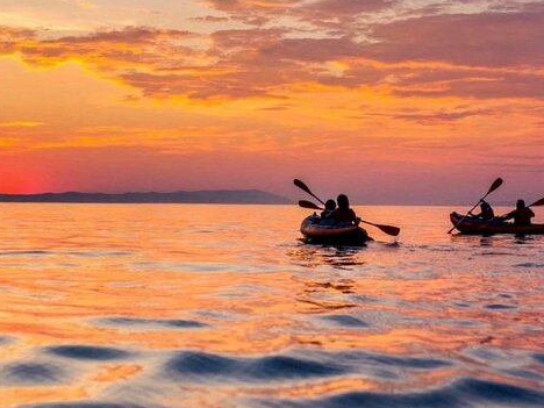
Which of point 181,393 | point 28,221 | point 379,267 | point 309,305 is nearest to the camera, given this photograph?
point 181,393

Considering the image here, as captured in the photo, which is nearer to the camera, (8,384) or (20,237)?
(8,384)

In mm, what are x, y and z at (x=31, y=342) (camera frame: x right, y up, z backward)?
(-3527, -2034, -11136)

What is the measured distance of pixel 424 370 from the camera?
9.97 metres

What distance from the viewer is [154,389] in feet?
27.9

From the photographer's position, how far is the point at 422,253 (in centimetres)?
3395

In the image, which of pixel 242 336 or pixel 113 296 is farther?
pixel 113 296

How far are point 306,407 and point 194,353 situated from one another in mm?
3075

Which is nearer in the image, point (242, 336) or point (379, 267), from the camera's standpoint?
point (242, 336)

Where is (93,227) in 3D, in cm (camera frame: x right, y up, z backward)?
(-1479, -193, -6294)

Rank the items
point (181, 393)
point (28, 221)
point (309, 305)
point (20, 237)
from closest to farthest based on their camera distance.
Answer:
point (181, 393)
point (309, 305)
point (20, 237)
point (28, 221)

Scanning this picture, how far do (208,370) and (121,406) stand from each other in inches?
81.6

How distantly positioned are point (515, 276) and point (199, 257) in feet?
40.7

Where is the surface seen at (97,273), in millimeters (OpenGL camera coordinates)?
(-5263, -2100, -22857)

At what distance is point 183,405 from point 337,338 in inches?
187

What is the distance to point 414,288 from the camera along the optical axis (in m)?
20.0

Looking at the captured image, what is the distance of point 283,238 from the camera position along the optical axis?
156 ft

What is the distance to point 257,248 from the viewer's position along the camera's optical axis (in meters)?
37.6

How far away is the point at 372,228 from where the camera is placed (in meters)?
77.1

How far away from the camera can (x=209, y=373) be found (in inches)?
373

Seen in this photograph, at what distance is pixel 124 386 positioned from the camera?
857cm

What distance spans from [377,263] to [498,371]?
17663mm

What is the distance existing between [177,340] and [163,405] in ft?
12.5
